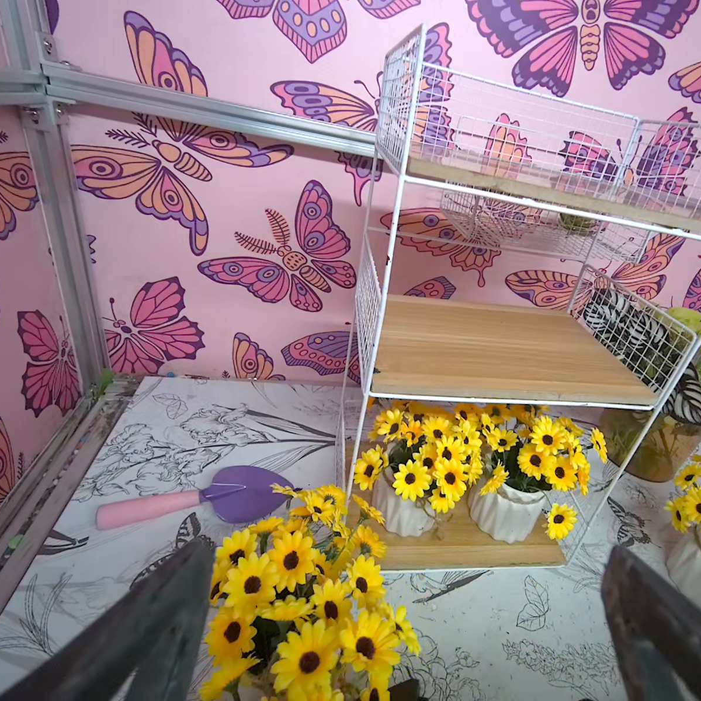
**How far do the arm's fingertips sit from the shelves at pixel x=496, y=346? No need to be exact.**
14 inches.

